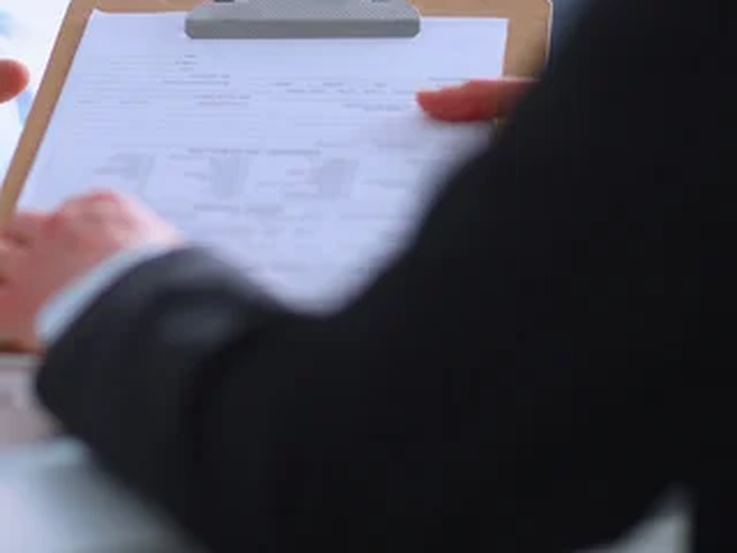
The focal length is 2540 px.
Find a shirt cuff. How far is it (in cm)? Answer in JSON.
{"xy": [86, 291], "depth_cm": 99.8}
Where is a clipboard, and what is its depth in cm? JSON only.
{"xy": [321, 21], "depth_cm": 129.5}
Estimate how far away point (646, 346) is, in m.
0.86
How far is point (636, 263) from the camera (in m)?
0.86
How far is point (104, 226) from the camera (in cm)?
104.6
